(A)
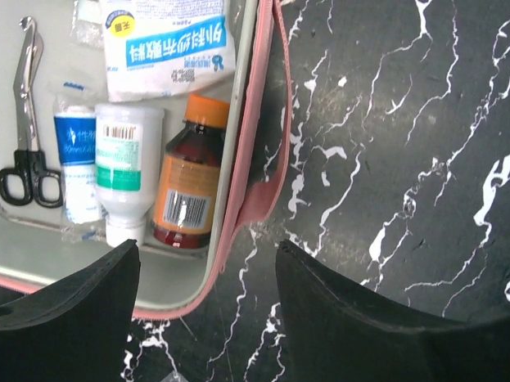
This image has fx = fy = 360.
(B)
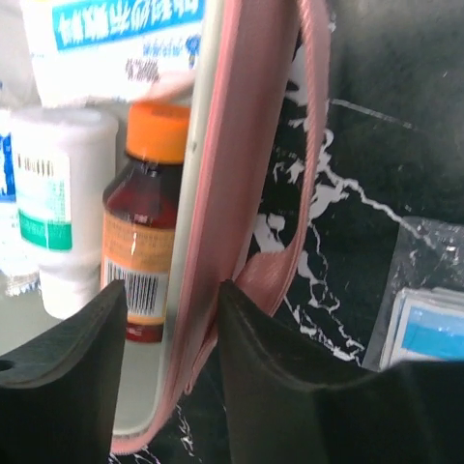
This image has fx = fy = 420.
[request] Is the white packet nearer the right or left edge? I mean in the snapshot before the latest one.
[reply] left
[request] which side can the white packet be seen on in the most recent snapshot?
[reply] left
